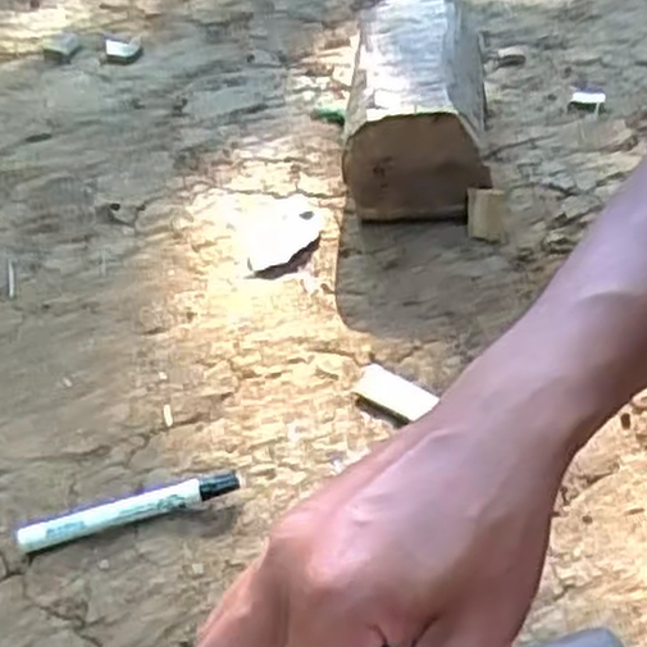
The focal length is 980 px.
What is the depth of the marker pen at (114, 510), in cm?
64.9
